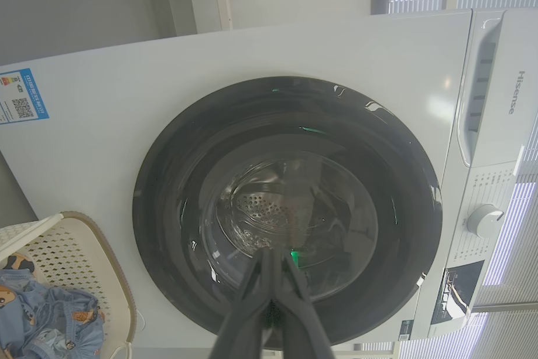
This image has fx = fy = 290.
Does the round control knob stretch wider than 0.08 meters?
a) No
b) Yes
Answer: a) No
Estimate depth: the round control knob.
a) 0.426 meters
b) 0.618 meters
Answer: a) 0.426 meters
